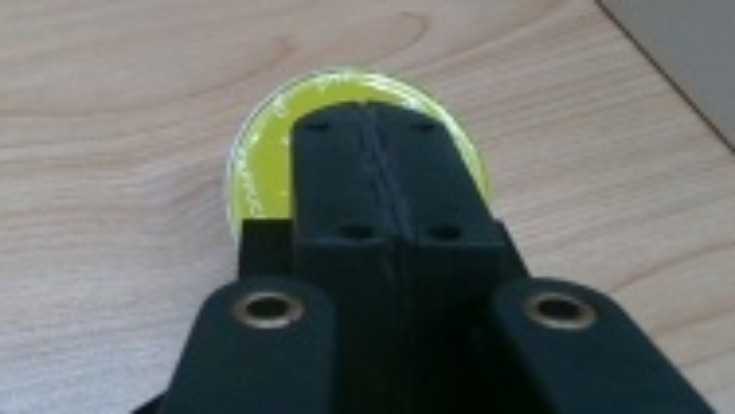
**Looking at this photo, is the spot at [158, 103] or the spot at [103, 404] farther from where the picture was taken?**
the spot at [158, 103]

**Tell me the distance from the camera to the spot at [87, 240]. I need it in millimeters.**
about 193 mm

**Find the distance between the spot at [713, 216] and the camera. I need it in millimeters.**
about 222 mm

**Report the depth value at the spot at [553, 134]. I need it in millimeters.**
about 232 mm

